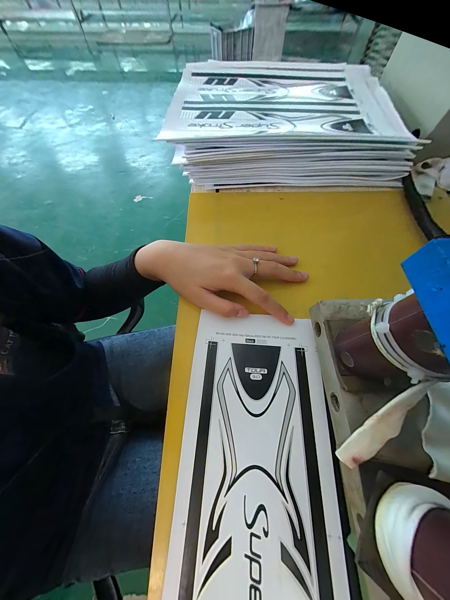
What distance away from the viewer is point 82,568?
27.9 centimetres

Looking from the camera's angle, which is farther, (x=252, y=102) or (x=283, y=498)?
(x=252, y=102)

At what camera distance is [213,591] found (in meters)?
0.129

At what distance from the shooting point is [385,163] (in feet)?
0.915

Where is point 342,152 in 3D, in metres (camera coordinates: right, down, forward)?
(0.163, -0.204, 0.264)

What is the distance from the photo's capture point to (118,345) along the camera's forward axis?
433 mm

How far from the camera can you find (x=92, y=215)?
4.881ft

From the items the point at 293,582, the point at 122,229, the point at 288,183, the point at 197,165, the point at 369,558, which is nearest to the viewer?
the point at 369,558

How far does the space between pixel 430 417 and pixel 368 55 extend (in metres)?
2.203

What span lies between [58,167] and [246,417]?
8.473 feet

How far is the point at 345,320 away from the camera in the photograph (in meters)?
0.160

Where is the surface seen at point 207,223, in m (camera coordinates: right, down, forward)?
(-0.033, -0.145, 0.360)

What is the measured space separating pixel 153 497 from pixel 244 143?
53.1cm

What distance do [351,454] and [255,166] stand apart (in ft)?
1.077

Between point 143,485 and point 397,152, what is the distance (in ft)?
2.060

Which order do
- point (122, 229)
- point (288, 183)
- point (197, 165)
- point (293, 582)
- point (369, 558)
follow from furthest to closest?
point (122, 229) > point (288, 183) > point (197, 165) > point (293, 582) > point (369, 558)

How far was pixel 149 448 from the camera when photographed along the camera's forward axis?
0.357 m

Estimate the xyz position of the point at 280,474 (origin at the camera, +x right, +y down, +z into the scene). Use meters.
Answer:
(0.045, 0.142, 0.155)

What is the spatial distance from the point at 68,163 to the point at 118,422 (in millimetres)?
2373

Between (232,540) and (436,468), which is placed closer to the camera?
(436,468)

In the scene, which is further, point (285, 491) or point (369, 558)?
point (285, 491)

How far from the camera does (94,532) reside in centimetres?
27.9

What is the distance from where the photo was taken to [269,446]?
0.535 feet
